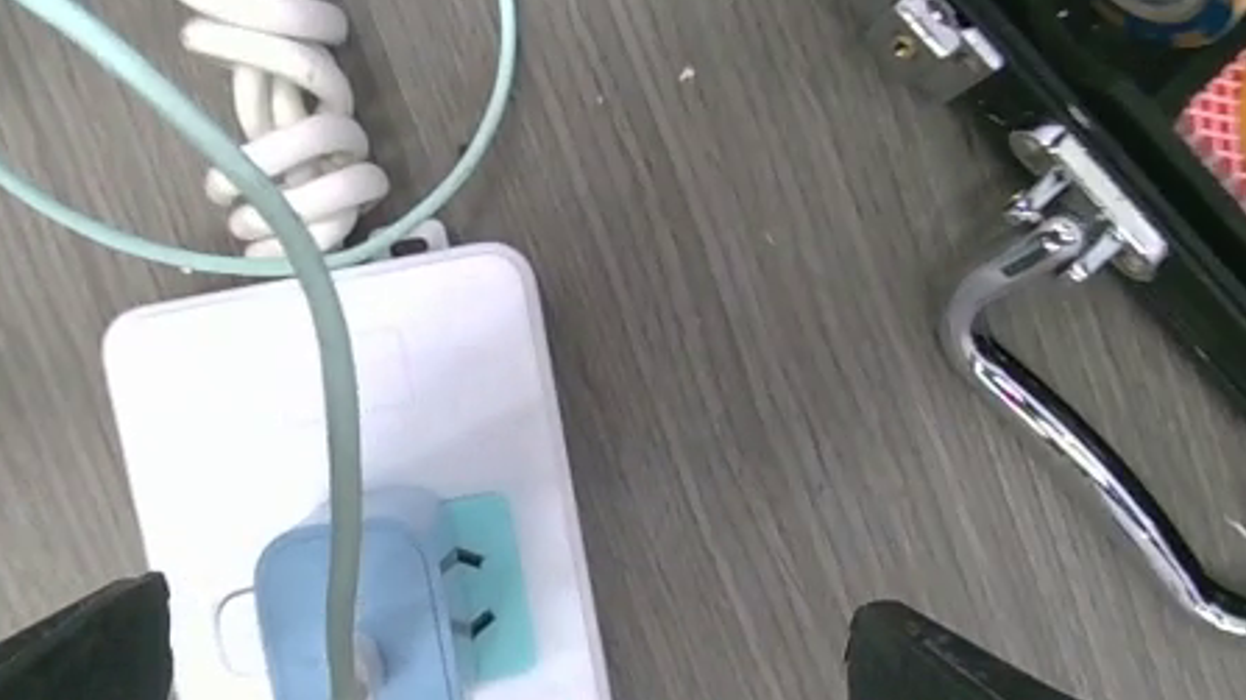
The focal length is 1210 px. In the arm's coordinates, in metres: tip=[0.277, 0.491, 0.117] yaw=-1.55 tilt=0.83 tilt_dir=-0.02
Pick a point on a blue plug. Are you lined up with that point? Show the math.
Blue plug: at (360, 662)
Going straight down, the gripper lands at: (494, 559)
Offset right in the image: about -0.019 m
Offset up in the image: about -0.009 m
Image right, in the arm's axes = (cos(yaw), sin(yaw)) = (cos(-1.55), sin(-1.55)) = (0.021, -1.000)
Image up, in the arm's axes = (-sin(yaw), cos(yaw)) = (1.000, 0.021)
Move = offset right * image right + offset up * image up = -0.019 * (0.021, -1.000) + (-0.009) * (1.000, 0.021) = (-0.009, 0.019) m
New position = tip + move = (0.277, 0.491) + (-0.009, 0.019) = (0.268, 0.510) m
Length of the move = sqrt((-0.009)^2 + 0.019^2) = 0.021 m
Lined up (within 0.02 m)? 0.021 >= 0.02, so no
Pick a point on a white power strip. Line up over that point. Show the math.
White power strip: at (433, 341)
Going straight down, the gripper lands at: (494, 559)
Offset right in the image: about -0.011 m
Offset up in the image: about 0.039 m
Image right, in the arm's axes = (cos(yaw), sin(yaw)) = (cos(-1.55), sin(-1.55)) = (0.021, -1.000)
Image up, in the arm's axes = (-sin(yaw), cos(yaw)) = (1.000, 0.021)
Move = offset right * image right + offset up * image up = -0.011 * (0.021, -1.000) + 0.039 * (1.000, 0.021) = (0.039, 0.012) m
New position = tip + move = (0.277, 0.491) + (0.039, 0.012) = (0.316, 0.503) m
Length of the move = sqrt(0.039^2 + 0.012^2) = 0.041 m
Lined up before the move (within 0.02 m)? 0.041 >= 0.02, so no
